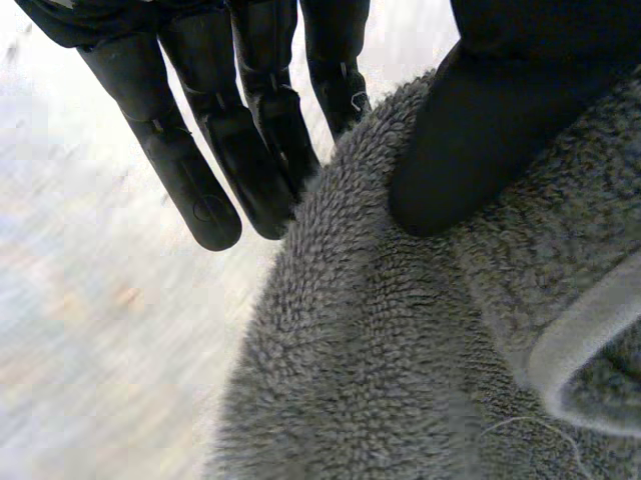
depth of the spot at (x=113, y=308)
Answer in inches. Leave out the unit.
18.5
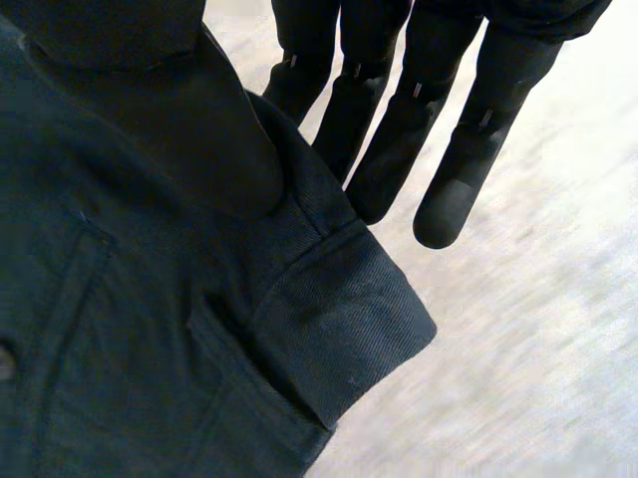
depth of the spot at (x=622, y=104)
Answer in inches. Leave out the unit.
22.9
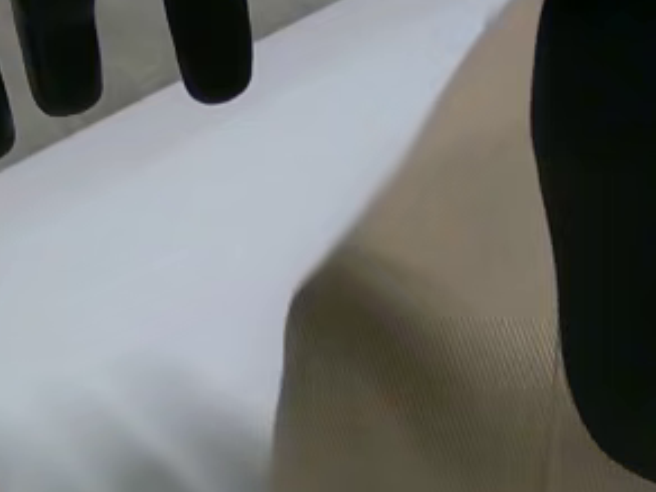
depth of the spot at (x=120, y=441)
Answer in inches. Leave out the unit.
9.8
